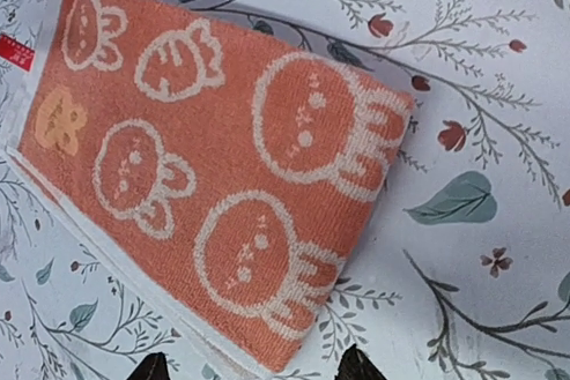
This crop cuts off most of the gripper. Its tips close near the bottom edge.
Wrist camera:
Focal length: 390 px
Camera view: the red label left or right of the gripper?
Hmm, left.
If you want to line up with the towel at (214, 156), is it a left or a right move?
Left!
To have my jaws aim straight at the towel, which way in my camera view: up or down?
I'd say up.
